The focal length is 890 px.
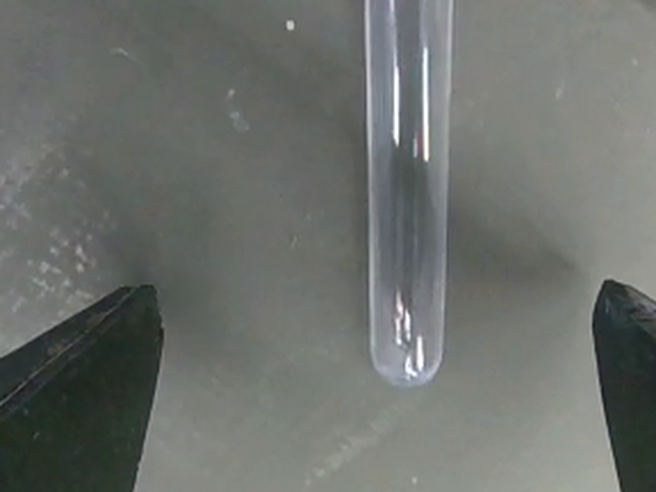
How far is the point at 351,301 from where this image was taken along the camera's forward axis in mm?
157

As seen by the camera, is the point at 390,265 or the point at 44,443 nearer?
the point at 44,443

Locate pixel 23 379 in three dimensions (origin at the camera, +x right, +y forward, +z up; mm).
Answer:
(-34, 103, -15)

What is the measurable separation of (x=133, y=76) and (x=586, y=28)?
0.237 ft

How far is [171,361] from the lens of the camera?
16.1cm

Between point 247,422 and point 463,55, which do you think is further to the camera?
point 247,422

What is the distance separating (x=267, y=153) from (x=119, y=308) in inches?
1.36

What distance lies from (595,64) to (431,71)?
2.7cm

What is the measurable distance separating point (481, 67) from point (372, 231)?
3.3cm

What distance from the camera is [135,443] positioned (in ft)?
0.457

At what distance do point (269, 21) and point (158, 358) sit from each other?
0.193ft

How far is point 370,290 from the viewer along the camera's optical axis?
0.511 feet

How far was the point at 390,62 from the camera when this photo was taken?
0.458ft

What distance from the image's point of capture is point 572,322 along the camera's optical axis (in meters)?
0.159

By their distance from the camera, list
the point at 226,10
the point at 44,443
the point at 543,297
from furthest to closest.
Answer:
the point at 543,297 → the point at 226,10 → the point at 44,443

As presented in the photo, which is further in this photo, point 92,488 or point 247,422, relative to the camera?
point 247,422

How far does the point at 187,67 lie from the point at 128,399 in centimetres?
5.2

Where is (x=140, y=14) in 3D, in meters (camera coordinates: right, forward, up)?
(-0.029, 0.137, 0.036)

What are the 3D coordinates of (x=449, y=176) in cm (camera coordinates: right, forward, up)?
(2.0, 14.8, 1.2)

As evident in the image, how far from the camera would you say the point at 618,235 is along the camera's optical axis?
0.152 metres

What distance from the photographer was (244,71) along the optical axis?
0.140 m

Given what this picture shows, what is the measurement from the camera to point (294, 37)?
0.138 metres

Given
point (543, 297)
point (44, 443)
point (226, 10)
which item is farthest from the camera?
point (543, 297)
